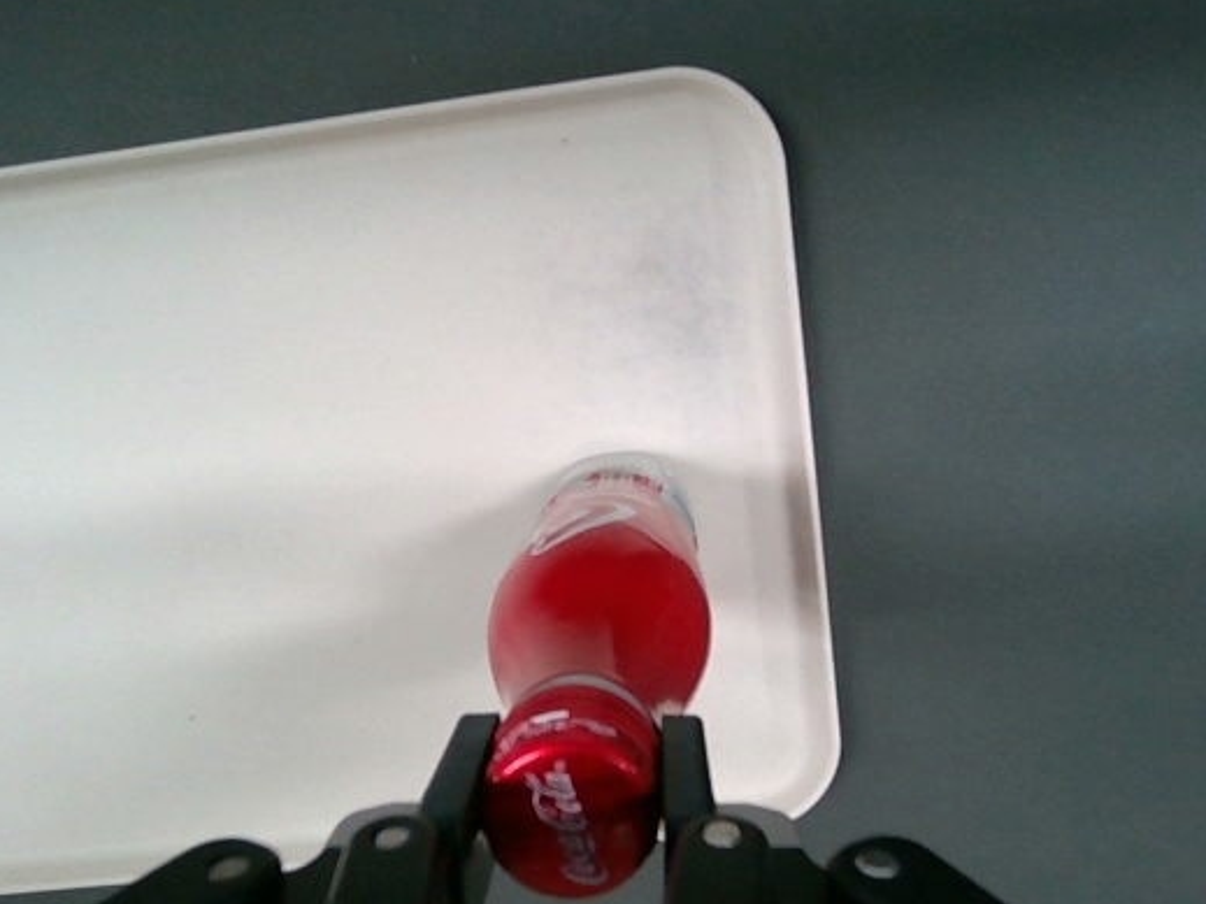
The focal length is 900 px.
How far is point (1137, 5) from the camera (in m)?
0.28
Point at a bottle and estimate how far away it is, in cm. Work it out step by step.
Pixel: (600, 614)
Opposite edges: (492, 672), (699, 677)
Apparent span = √((699 − 492)² + (677 − 672)²) = 207 px
Physical span ≈ 4.4 cm
Distance = focal length × physical span / apparent span = 900 × 4.4 / 207 = 19.1 cm
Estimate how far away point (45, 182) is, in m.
0.31
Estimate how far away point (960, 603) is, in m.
0.32
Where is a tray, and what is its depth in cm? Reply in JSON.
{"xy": [228, 405], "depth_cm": 31.8}
